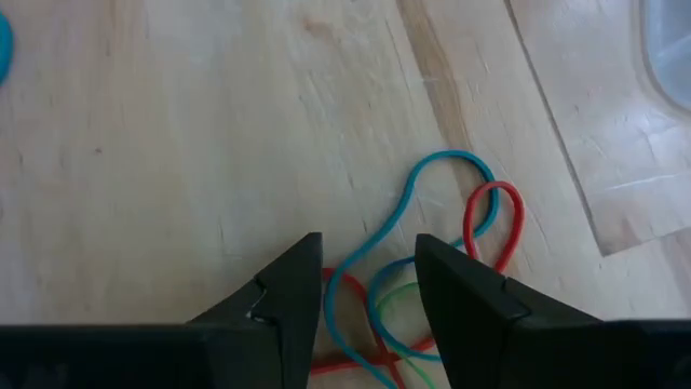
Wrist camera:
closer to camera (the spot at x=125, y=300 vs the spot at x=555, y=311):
spot at x=555, y=311
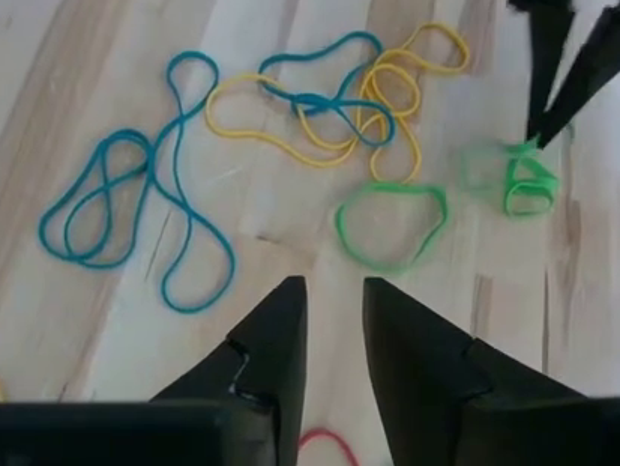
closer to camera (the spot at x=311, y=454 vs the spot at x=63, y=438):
spot at x=63, y=438
